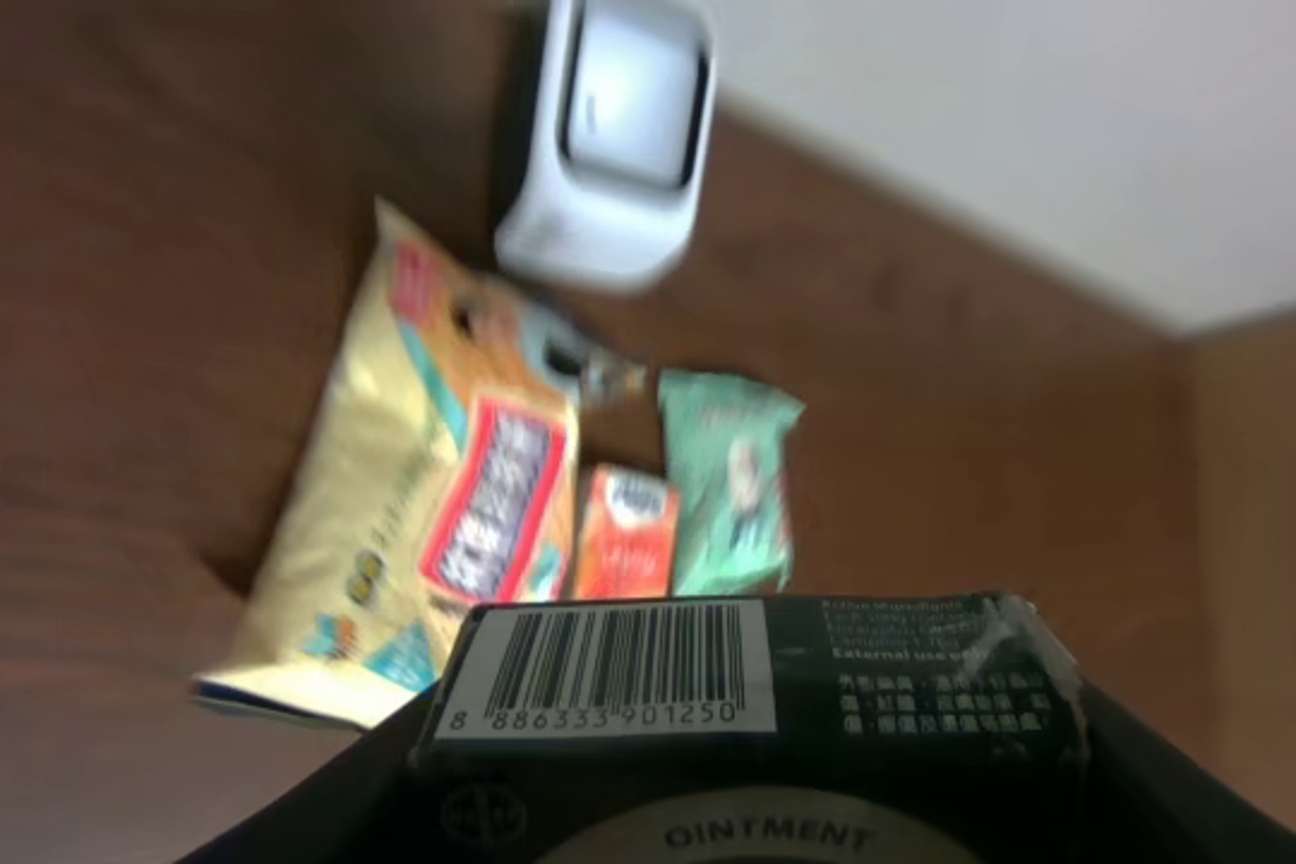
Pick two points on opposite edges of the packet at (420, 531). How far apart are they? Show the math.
True span ≈ 17.0 cm
Opposite edges: (349, 720), (511, 291)
Span in pixels = √((511 - 349)² + (720 - 291)²) = 459 px
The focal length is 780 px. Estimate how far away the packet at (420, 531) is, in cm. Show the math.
Distance = focal length · true span / span in pixels = 780 · 17.0 / 459 = 28.9 cm
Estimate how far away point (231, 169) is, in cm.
31.6
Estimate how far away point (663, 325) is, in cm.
44.4
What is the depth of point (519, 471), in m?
0.32
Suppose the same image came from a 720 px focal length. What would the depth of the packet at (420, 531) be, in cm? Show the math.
Distance = focal length · true span / span in pixels = 720 · 17.0 / 459 = 26.7 cm
